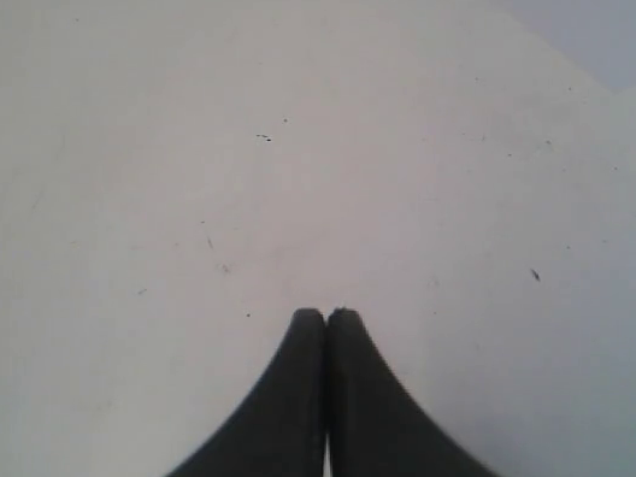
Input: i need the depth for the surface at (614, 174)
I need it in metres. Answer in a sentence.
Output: The surface at (614, 174) sits about 0.271 meters away.
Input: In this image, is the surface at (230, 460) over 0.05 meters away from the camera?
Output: yes
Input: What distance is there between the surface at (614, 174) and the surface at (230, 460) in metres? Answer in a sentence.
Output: I'd say 0.254 meters.
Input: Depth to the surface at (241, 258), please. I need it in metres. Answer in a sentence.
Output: It's roughly 0.252 meters from the lens.
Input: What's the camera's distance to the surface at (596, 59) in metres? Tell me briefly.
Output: Looks like 0.321 meters.
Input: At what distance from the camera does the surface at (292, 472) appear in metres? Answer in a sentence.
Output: The surface at (292, 472) sits about 0.068 meters away.
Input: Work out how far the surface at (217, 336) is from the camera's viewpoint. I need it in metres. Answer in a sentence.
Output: The depth is 0.232 meters.
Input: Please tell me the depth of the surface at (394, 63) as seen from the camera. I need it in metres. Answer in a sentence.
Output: It's roughly 0.327 meters from the lens.
